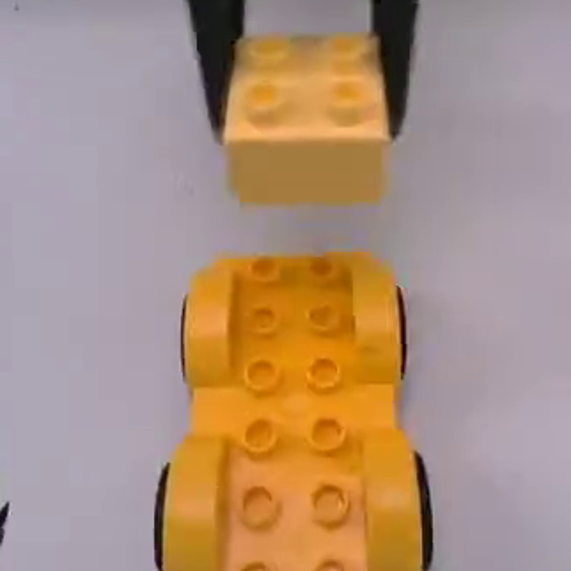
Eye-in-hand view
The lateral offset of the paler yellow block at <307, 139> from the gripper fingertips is 5mm left.
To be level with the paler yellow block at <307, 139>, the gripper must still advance 57mm.
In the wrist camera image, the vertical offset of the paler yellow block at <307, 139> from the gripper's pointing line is 26mm up.
